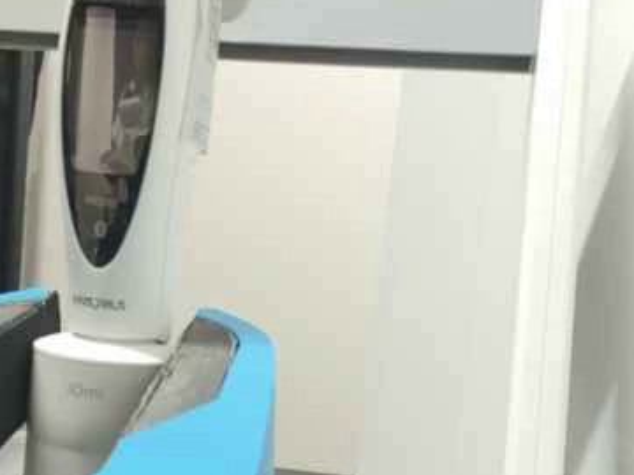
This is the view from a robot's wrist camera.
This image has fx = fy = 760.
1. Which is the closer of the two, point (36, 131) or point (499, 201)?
point (499, 201)
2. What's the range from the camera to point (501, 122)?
~42.5 cm
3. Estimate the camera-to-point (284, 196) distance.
~112.1 cm
